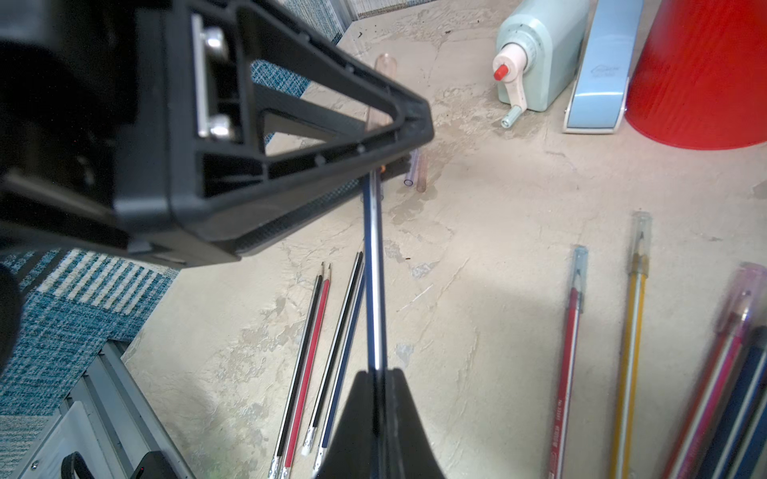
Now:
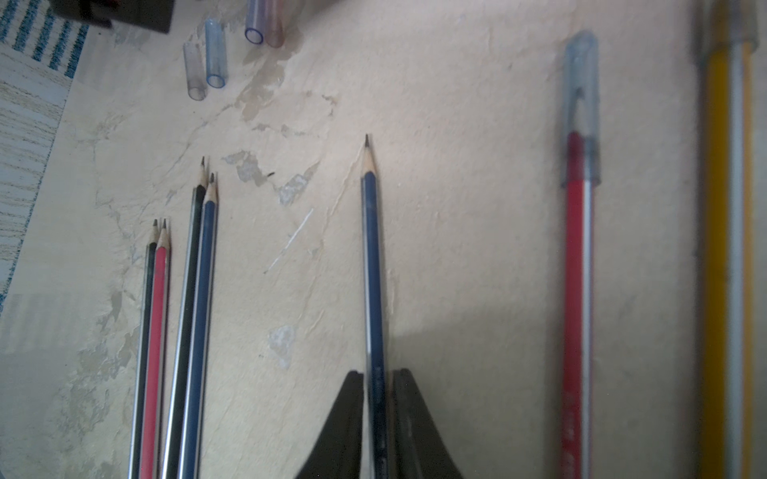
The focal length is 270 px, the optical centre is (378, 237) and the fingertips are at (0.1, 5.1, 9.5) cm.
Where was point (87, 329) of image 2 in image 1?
[251, 316]
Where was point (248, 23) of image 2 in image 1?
[407, 177]
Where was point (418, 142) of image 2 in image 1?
[498, 268]
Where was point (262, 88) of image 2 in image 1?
[408, 210]
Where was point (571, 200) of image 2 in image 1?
[569, 317]
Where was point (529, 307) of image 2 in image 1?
[546, 361]
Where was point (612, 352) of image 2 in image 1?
[581, 389]
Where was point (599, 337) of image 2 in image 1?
[576, 381]
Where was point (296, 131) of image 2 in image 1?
[427, 240]
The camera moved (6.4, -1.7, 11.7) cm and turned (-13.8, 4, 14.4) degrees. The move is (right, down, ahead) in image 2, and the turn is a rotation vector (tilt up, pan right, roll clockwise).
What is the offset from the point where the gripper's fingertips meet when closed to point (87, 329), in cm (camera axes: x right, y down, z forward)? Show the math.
In image 1: (251, 316)
Lens distortion: small
Without the rotation = (251, 316) rotated by (13.8, -4, -14.4) degrees = (250, 281)
Parallax in x = 250 - 87 = 163 px
Pixels from centre = 250 - 378 = -128 px
Depth = (focal length * move right - pixels from centre * move ahead) / parallax = (270 * 6.4 - (-128) * 11.7) / 163 = (1728 - (-1497.6)) / 163 = 3225.6 / 163 = 19.8 cm
Right of the camera ~ -21.4 cm
Down from the camera ~ 6.3 cm
Offset = (right, down, depth) - fingertips = (-21.4, 6.3, 19.8) - (0.1, 5.1, 9.5) = (-21.5, 1.2, 10.3) cm
Between the fingers? no
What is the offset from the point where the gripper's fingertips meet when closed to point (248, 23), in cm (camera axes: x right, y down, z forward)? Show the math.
In image 1: (407, 177)
Lens distortion: small
Without the rotation = (407, 177) rotated by (13.8, -4, -14.4) degrees = (364, 101)
Parallax in x = 364 - 248 = 116 px
Pixels from centre = 364 - 378 = -14 px
Depth = (focal length * move right - pixels from centre * move ahead) / parallax = (270 * 6.4 - (-14) * 11.7) / 116 = (1728 - (-163.8)) / 116 = 1891.8 / 116 = 16.3 cm
Right of the camera ~ -7.9 cm
Down from the camera ~ -12.1 cm
Offset = (right, down, depth) - fingertips = (-7.9, -12.1, 16.3) - (0.1, 5.1, 9.5) = (-8.0, -17.2, 6.8) cm
Between the fingers? no
